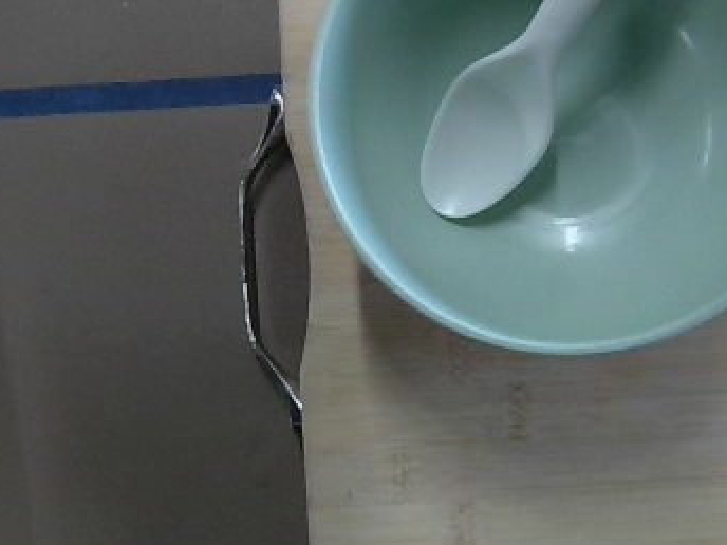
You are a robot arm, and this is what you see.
- Estimate depth: the spot at pixel <315, 341>. Report lengths in cm.
= 32.6
- Say whether the spot at pixel <616, 459> is located less than 50 centimeters from the camera that shot this.
= Yes
- Is the spot at pixel <199, 301> out past 14 centimeters from the camera?
= Yes
- From where this photo was taken, how far away is the spot at pixel <299, 66> (cm)?
= 33.3
